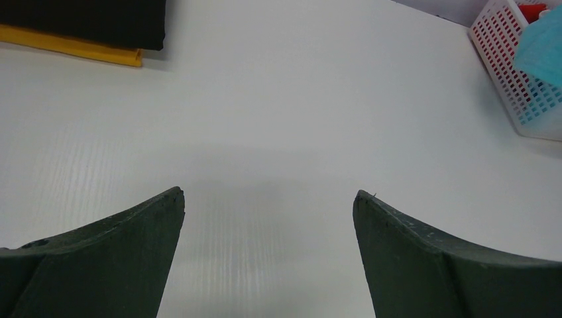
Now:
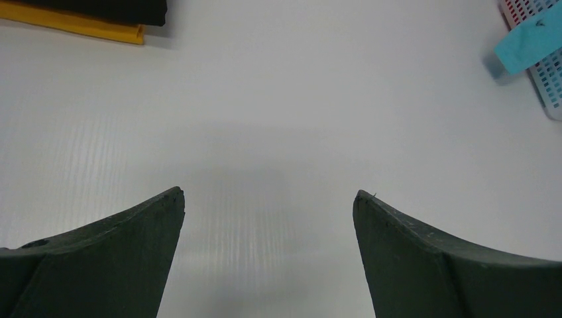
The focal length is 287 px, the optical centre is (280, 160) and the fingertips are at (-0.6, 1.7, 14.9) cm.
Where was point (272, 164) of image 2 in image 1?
[265, 180]
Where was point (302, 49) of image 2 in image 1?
[292, 74]
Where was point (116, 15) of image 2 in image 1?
[117, 40]
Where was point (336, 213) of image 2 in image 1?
[328, 225]
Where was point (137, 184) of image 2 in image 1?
[135, 197]
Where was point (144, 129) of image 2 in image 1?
[142, 146]
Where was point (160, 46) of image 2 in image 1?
[156, 69]
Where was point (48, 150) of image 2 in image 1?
[49, 165]
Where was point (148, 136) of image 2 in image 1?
[146, 153]
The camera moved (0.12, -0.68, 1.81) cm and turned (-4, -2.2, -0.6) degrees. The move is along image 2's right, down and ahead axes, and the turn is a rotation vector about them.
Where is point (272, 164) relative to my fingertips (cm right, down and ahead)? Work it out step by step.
In image 1: (265, 180)
Lens distortion: small
Corrected for the turn = (265, 180) rotated by (4, 2.2, 0.6) degrees = (276, 160)
Disparity in x = 276 - 272 = 4 px, too small to triangulate
Depth by eye ~ 29.1 cm
Right of the camera = (x - centre x) * depth / focal length = (272 - 280) * 29.1 / 287 = -0.8 cm
Down from the camera = (y - centre y) * depth / focal length = (164 - 160) * 29.1 / 287 = 0.4 cm
Offset = (right, down, depth) - fingertips = (-0.8, 0.4, 29.1) - (-0.6, 1.7, 14.9) = (-0.2, -1.3, 14.2) cm
If I closed now, would that point be between the fingertips? no
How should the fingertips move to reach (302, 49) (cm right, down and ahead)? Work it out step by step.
In image 1: (292, 74)
Lens distortion: small
Corrected for the turn = (292, 74) rotated by (4, 2.2, 0.6) degrees = (305, 52)
Disparity in x = 305 - 302 = 3 px, too small to triangulate
Depth by eye ~ 36.1 cm
Right of the camera = (x - centre x) * depth / focal length = (302 - 280) * 36.1 / 287 = 2.8 cm
Down from the camera = (y - centre y) * depth / focal length = (49 - 160) * 36.1 / 287 = -14.0 cm
Offset = (right, down, depth) - fingertips = (2.8, -14.0, 36.1) - (-0.6, 1.7, 14.9) = (3.4, -15.7, 21.2) cm
If I closed now, would that point be between the fingertips? no
